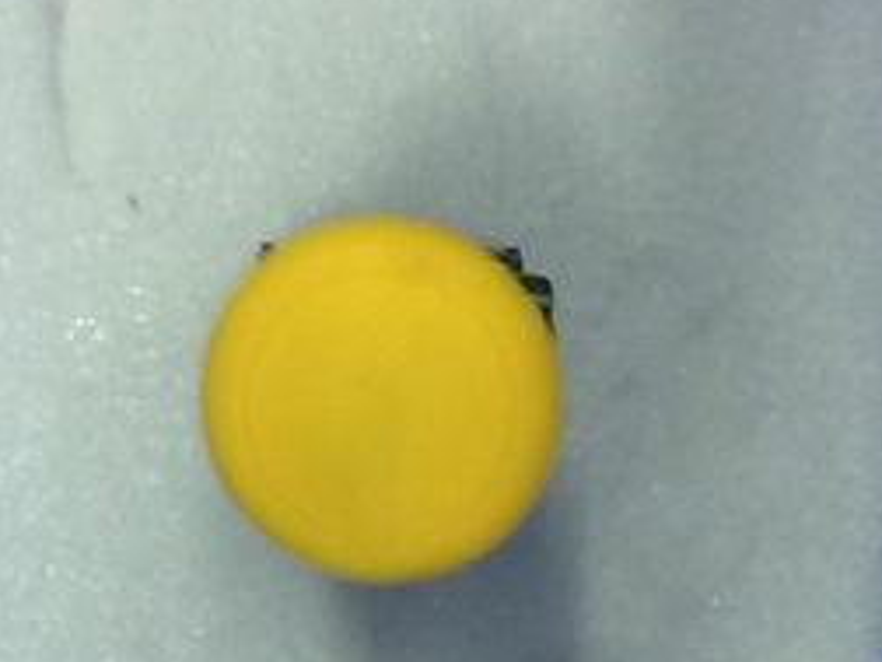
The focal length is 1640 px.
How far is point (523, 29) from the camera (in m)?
0.252
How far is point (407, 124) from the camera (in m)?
0.253
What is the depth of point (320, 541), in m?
0.181
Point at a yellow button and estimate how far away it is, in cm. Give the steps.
Location: (383, 366)
Endpoints: (383, 218), (383, 579)
Size in the image = 579 - 218 = 361 px
Physical size: about 4.0 cm
Depth = focal length * physical size / size in the image = 1640 * 4.0 / 361 = 18.2 cm
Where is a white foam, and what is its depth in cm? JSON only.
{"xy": [159, 5], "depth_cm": 24.9}
